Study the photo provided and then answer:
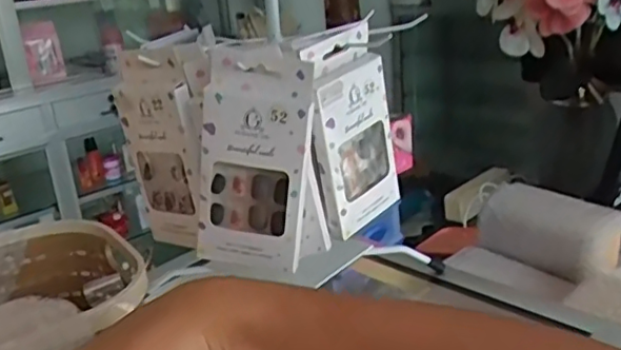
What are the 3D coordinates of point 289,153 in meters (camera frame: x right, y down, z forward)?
(-0.013, -0.014, 0.401)

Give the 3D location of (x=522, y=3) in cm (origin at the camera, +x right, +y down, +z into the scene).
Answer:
(38.0, -30.6, 114.4)

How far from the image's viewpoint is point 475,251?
2.643ft

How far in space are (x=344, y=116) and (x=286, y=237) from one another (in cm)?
9.2

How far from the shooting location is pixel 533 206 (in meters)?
0.758

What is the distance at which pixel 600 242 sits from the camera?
76.7 cm

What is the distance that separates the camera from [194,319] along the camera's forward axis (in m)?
0.266

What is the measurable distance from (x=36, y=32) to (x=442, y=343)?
1.821 m

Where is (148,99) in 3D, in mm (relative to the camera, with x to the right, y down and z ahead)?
(-109, -51, 431)

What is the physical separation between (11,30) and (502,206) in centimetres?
146.9

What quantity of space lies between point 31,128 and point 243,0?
35.20 inches

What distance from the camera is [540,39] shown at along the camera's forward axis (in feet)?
3.827

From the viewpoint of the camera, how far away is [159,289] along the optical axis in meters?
0.555

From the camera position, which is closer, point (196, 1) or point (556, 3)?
point (556, 3)

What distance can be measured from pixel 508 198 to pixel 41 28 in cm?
153.0

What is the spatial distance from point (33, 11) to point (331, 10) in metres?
1.208

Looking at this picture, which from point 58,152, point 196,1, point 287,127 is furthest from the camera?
point 196,1

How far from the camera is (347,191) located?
1.518 feet

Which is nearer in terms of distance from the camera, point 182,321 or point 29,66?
point 182,321

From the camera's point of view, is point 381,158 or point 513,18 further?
point 513,18

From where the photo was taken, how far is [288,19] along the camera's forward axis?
7.741 feet

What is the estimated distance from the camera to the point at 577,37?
1.158 meters

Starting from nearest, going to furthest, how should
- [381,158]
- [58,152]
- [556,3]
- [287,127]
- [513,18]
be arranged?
[287,127] → [381,158] → [556,3] → [513,18] → [58,152]
